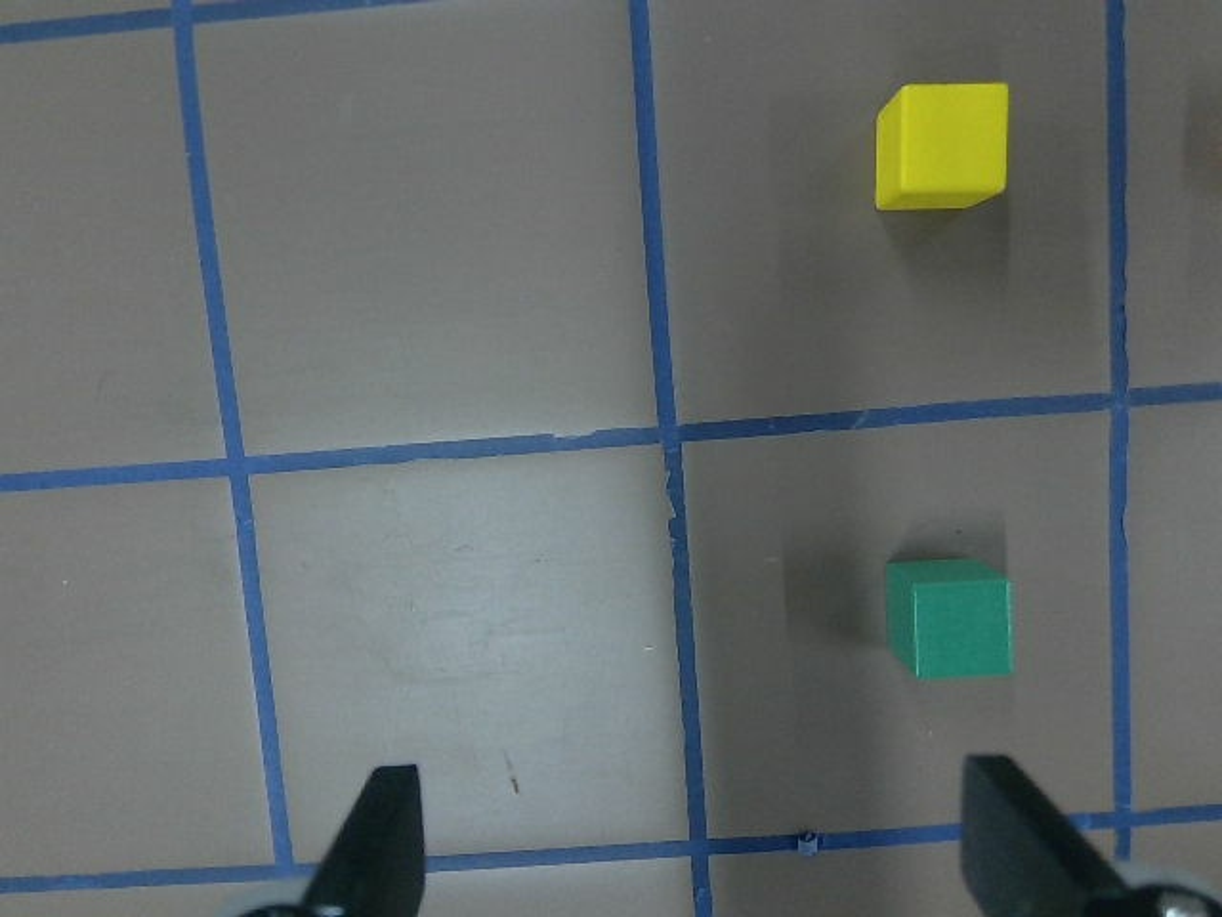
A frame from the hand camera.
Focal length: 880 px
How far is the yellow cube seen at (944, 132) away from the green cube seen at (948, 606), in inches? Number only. 9.1
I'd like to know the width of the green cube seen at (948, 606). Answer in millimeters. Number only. 62
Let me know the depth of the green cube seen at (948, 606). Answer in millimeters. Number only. 444
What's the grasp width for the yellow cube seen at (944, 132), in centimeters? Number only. 6.1
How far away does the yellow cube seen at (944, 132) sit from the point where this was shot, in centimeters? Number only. 41.6
